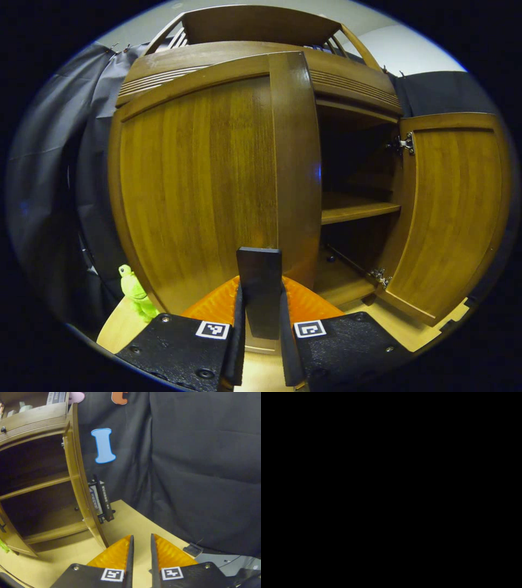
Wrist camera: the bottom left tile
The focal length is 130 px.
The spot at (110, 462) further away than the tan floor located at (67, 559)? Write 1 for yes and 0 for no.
1
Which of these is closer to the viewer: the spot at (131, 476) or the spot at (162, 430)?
the spot at (162, 430)
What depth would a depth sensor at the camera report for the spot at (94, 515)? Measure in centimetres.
25.1cm
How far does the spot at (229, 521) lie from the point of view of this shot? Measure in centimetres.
66.4cm
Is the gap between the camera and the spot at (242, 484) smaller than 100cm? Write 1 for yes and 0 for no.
1
